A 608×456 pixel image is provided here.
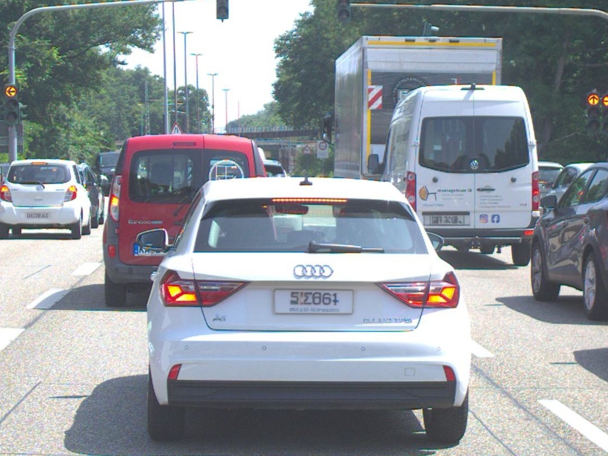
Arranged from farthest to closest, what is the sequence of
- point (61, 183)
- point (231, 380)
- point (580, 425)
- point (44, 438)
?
1. point (61, 183)
2. point (580, 425)
3. point (44, 438)
4. point (231, 380)

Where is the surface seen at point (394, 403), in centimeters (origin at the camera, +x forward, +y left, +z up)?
(963, -45, -87)

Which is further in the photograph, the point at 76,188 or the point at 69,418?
the point at 76,188

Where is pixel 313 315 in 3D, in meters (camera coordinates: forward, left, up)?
(9.73, -0.05, -0.44)

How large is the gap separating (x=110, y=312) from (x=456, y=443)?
9.35m

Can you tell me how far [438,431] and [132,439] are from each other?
64.8 inches

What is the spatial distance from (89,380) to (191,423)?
3444 mm

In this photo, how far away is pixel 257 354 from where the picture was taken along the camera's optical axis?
961cm

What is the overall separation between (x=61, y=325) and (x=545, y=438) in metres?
7.59

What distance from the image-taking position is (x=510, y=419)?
447 inches

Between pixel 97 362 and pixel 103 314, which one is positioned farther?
pixel 103 314

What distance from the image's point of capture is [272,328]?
9684 mm

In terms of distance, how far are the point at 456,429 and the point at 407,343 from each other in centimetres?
64

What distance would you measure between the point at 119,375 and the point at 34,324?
13.0ft

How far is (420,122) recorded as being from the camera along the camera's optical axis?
28785 millimetres

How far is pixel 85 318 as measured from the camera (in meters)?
18.1

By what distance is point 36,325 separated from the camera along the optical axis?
17269 mm

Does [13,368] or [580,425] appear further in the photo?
[13,368]

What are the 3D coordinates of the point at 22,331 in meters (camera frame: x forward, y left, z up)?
(16.73, 2.47, -0.90)

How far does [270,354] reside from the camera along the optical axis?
9.60 metres

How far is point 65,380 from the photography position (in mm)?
13126

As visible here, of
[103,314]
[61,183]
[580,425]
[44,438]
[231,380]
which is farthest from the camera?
[61,183]

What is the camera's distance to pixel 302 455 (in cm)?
996
